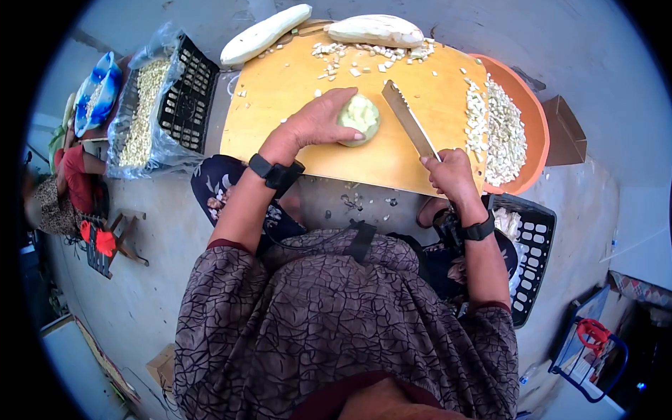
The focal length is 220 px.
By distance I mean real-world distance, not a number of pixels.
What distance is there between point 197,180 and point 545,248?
1034 mm

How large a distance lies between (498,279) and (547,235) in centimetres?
55.4

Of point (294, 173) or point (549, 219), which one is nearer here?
point (294, 173)

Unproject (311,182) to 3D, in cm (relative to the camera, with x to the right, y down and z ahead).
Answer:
(-8.3, -9.2, 73.3)

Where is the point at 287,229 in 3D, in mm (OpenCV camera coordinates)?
(-95, 38, 420)

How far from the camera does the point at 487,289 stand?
10.55 inches

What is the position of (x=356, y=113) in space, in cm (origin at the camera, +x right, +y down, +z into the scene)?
(3.1, -16.2, 34.0)

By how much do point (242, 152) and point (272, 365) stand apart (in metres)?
0.402

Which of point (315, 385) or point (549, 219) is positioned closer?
point (315, 385)

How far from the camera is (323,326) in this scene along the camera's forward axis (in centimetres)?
19.5

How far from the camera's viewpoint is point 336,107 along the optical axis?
315mm

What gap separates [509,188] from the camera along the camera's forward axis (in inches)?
21.88

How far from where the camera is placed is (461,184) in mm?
273

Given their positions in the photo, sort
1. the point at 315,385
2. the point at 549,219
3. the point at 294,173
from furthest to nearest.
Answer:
1. the point at 549,219
2. the point at 294,173
3. the point at 315,385

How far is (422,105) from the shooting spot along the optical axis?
15.73 inches

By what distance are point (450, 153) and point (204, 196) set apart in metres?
0.422

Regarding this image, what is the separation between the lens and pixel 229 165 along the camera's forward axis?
1.189 feet

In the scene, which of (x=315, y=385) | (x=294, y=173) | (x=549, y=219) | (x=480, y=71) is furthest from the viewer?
(x=549, y=219)

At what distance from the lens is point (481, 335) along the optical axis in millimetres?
216

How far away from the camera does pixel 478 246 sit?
10.79 inches

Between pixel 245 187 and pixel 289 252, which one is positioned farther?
pixel 289 252

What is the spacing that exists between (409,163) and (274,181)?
0.269 metres

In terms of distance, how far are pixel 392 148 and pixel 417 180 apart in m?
0.083
